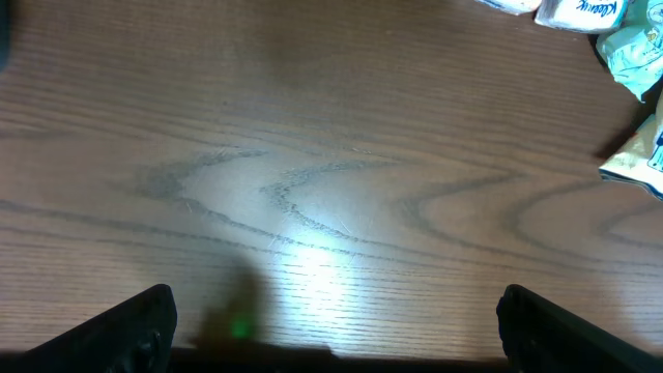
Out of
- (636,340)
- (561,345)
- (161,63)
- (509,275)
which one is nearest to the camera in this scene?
(561,345)

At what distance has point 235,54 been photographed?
23.7cm

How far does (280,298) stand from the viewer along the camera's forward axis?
295 millimetres

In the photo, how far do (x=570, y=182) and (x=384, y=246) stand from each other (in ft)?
0.574

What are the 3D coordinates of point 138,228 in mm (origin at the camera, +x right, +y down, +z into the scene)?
(-155, 33, 265)

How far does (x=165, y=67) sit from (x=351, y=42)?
13.3 cm

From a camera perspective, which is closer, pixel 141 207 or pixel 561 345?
pixel 561 345

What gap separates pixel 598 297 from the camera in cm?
33.7

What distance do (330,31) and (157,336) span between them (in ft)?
0.716

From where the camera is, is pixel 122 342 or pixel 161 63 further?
pixel 161 63

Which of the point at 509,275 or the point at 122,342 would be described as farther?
the point at 509,275

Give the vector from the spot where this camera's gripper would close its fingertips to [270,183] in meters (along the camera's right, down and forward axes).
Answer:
(-0.048, -0.036, 0.171)

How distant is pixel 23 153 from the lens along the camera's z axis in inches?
9.46

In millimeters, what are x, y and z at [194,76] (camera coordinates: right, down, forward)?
(-99, -79, 238)

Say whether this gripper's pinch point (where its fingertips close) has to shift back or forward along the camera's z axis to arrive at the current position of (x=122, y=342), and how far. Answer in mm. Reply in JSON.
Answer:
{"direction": "back", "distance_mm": 18}

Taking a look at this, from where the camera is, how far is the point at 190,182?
0.259 meters

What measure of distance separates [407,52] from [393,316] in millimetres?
230

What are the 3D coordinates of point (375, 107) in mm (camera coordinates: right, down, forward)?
(32, -62, 259)

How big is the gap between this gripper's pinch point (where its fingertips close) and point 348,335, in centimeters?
24.3

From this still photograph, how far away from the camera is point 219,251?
10.92 inches

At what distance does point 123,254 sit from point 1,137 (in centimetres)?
11.6

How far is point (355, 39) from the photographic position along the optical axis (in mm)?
243

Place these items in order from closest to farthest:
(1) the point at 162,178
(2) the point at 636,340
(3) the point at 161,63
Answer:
(3) the point at 161,63, (1) the point at 162,178, (2) the point at 636,340

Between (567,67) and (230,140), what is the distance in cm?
27.2

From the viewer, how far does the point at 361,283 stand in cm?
30.0

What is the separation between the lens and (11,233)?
0.838 ft

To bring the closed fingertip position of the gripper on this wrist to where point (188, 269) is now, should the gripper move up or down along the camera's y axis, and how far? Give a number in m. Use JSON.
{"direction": "down", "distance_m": 0.035}
